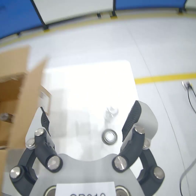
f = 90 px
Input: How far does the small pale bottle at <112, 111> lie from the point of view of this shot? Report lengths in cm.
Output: 25.2 cm
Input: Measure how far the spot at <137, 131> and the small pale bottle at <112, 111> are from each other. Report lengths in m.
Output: 0.177 m
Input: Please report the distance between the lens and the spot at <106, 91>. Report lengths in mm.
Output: 402 mm
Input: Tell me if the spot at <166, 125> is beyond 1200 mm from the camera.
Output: No
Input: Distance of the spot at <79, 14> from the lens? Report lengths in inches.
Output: 70.2 in
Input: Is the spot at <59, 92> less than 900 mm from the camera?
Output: Yes
